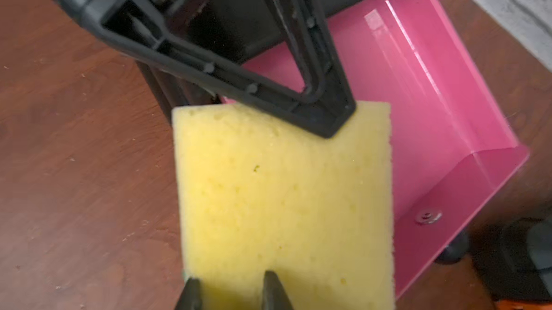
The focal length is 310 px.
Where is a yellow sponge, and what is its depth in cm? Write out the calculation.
Position in the image: (283, 194)
Edges: (183, 255), (392, 249)
Apparent span = sqrt((392 - 183)**2 + (255 - 249)**2) = 209 px
Actual span ~ 6.6 cm
Distance = focal length * actual span / apparent span = 310 * 6.6 / 209 = 9.8 cm
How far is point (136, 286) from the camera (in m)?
0.269
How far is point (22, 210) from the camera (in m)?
0.277
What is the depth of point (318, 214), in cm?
9.4
